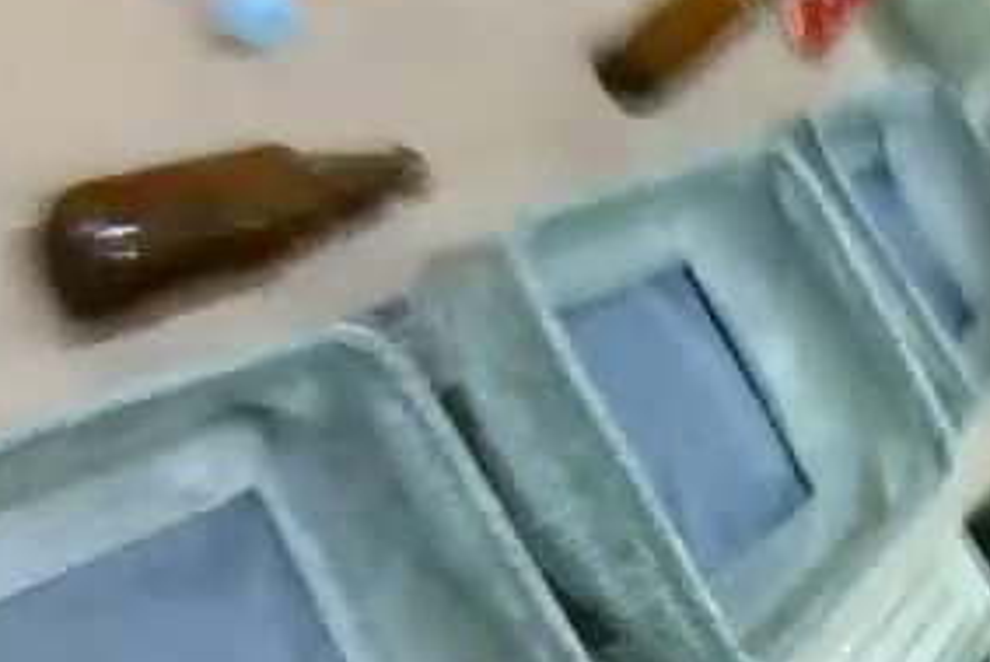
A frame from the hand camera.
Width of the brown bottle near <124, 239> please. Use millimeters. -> roughly 48 millimeters
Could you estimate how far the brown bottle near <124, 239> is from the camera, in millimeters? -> roughly 441 millimeters
